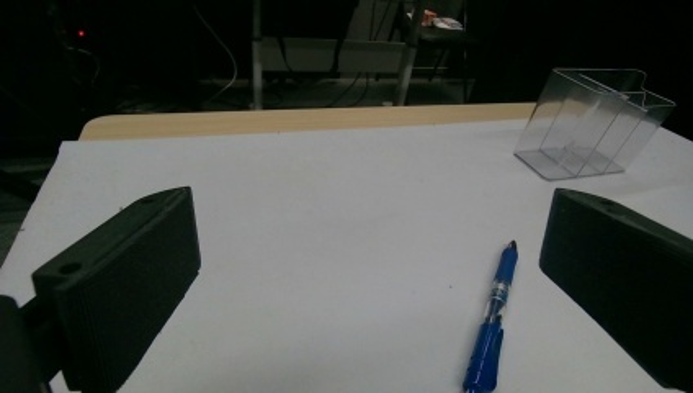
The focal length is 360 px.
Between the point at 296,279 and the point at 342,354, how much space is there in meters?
0.059

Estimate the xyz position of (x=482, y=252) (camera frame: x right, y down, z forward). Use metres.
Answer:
(0.108, 0.045, 0.281)

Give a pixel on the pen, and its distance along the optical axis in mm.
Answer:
(492,323), 219 mm

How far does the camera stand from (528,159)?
404 millimetres

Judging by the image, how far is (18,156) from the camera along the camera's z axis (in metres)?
1.314

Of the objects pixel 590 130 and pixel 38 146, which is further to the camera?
pixel 38 146

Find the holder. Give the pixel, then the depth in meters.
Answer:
(592, 123), 0.340 meters

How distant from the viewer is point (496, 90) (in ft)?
4.485

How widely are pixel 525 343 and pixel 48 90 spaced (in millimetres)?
1597

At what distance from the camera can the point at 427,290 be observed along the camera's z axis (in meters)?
0.245

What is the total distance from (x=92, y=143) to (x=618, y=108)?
0.500 meters

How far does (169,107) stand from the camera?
1.669 meters

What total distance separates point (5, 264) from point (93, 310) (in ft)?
0.769

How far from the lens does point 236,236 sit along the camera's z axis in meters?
0.260

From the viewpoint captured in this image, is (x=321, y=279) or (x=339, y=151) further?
(x=339, y=151)

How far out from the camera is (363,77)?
221.1 cm

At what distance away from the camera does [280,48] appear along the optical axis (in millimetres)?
1522

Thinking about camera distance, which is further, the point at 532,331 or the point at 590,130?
the point at 590,130

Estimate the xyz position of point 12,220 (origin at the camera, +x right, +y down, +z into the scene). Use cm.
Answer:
(-102.1, 7.2, 107.5)
